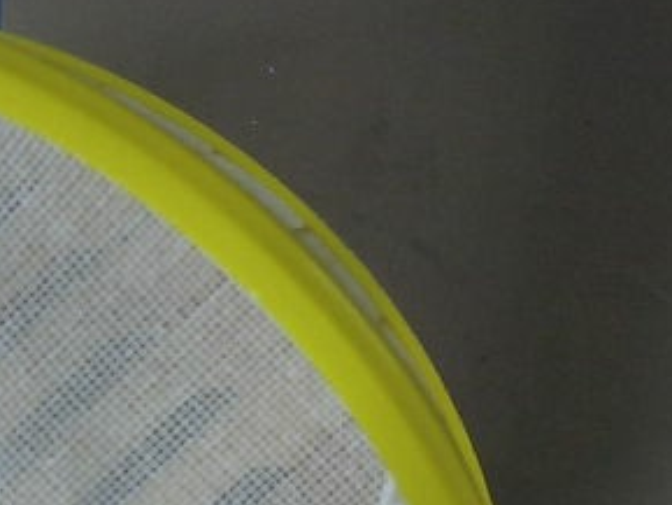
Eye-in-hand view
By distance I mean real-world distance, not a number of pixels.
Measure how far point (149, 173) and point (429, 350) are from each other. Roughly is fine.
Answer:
214 millimetres.
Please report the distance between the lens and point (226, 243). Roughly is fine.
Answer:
115 millimetres.
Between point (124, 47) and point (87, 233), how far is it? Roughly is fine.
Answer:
168 millimetres.
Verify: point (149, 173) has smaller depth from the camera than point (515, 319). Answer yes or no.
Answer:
Yes.
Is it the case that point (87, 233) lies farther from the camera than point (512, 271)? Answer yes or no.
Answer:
No.
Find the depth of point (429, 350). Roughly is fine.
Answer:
319 millimetres.
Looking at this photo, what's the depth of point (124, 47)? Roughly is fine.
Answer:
316 millimetres.
